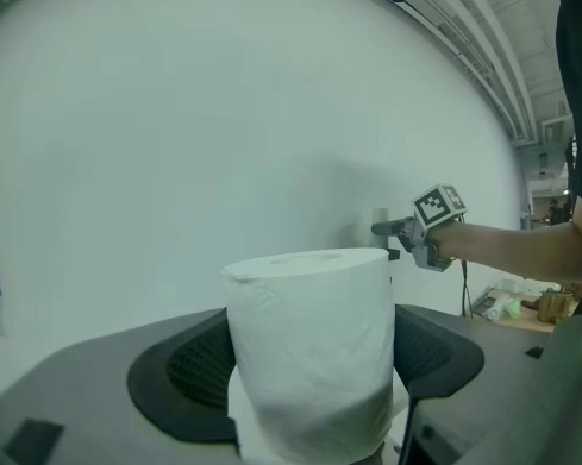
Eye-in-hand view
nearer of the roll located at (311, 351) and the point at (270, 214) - the roll located at (311, 351)
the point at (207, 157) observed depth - 14 inches
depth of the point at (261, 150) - 15 inches
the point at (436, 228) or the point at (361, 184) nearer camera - the point at (436, 228)
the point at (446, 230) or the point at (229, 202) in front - the point at (446, 230)
